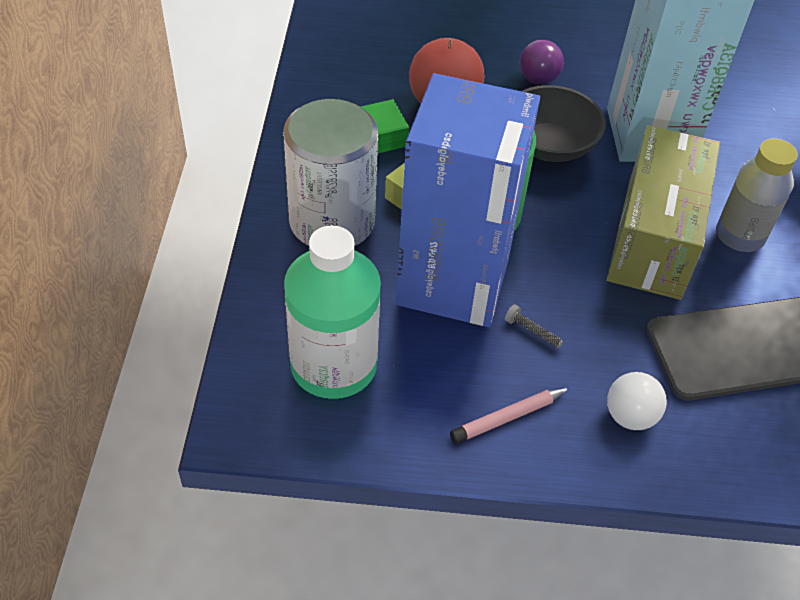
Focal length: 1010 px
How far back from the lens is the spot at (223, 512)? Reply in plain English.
Close to 1358 mm.

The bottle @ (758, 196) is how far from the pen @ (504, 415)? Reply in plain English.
Somewhere around 285 mm.

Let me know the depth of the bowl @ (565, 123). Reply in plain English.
It's about 960 mm away.

